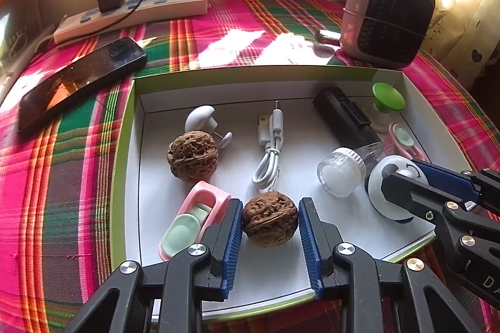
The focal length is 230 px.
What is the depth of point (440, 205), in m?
0.096
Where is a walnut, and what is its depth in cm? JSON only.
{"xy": [268, 215], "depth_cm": 10.7}
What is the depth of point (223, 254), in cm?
7.6
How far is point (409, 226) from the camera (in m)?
0.138
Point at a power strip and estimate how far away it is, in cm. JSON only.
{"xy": [183, 3], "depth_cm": 26.7}
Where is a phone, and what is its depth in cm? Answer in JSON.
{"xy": [108, 64], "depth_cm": 18.1}
